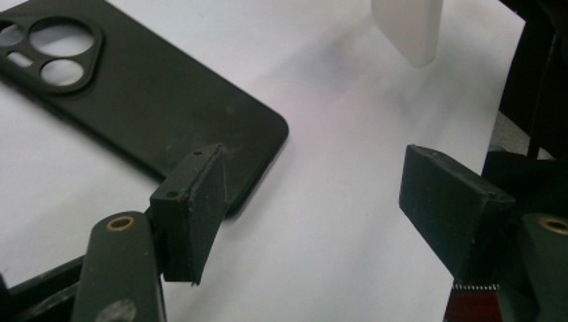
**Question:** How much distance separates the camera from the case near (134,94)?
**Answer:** 157 mm

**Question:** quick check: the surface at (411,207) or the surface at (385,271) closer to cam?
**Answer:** the surface at (411,207)

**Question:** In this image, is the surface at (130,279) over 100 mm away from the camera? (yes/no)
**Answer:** no

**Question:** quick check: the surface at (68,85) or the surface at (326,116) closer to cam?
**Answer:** the surface at (68,85)

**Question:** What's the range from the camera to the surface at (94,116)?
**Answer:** 145 mm

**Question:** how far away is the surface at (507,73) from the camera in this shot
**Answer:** 336 mm

